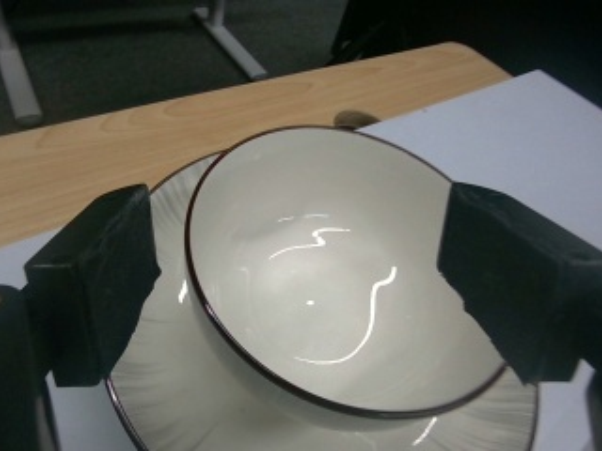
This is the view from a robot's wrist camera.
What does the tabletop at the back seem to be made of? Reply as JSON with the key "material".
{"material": "wood"}
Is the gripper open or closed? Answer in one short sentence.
The gripper is open.
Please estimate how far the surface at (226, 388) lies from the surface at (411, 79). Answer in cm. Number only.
35.5
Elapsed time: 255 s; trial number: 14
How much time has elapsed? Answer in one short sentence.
The elapsed time is 255 s.
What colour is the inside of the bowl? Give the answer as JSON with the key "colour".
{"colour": "off-white"}
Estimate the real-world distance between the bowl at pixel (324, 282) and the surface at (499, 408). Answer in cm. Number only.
8.7
